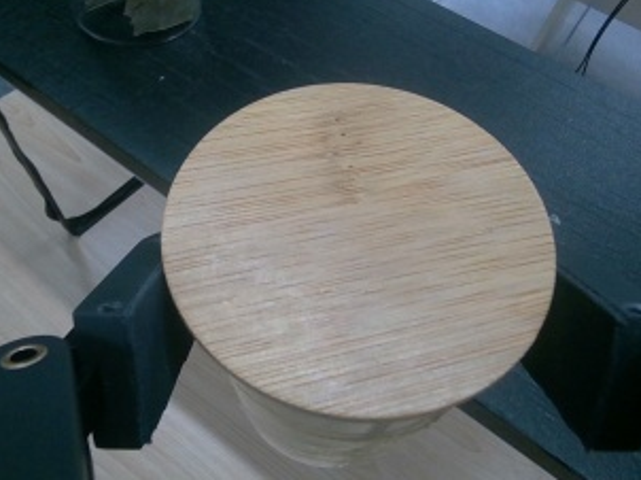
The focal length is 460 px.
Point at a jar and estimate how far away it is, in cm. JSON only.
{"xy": [136, 7], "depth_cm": 20.2}
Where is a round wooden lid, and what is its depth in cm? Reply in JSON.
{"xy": [357, 241], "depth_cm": 7.6}
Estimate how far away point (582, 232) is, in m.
0.188
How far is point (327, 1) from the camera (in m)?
0.247
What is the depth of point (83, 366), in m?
0.069
